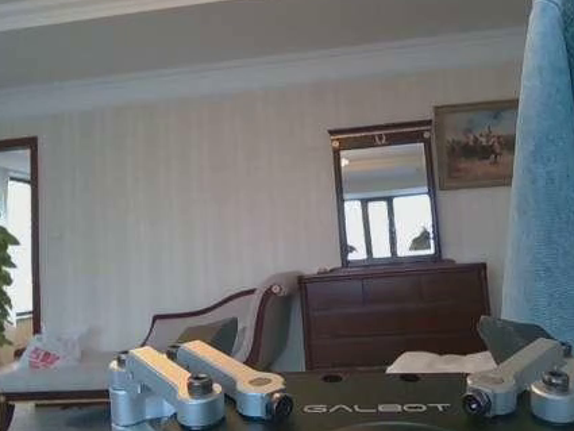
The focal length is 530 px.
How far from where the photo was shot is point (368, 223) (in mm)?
3668

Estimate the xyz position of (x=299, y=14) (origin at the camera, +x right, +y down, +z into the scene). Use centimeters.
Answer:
(7.8, -122.6, 321.6)

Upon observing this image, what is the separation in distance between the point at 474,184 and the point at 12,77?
3365mm

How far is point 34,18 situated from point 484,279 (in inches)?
118.55

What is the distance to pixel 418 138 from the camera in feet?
11.935

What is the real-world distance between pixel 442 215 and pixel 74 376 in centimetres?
254.1

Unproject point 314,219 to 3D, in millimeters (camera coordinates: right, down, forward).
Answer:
(198, 26, 3776)

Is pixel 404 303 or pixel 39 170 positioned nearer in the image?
pixel 404 303

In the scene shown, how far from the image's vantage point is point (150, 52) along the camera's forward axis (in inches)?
143.69

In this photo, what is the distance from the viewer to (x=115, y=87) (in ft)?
13.520

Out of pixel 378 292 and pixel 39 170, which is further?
pixel 39 170

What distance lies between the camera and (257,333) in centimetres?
307.0

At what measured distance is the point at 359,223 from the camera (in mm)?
3678

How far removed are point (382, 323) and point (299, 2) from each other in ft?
6.430

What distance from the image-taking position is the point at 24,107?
4.262 meters

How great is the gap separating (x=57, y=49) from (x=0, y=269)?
2.431 m

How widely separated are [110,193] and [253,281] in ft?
4.200

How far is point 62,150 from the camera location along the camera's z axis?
164.90 inches

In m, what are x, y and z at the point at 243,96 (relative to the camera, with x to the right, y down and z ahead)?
(-0.310, -0.874, 3.930)

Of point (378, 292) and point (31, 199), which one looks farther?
point (31, 199)

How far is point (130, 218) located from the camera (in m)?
4.052
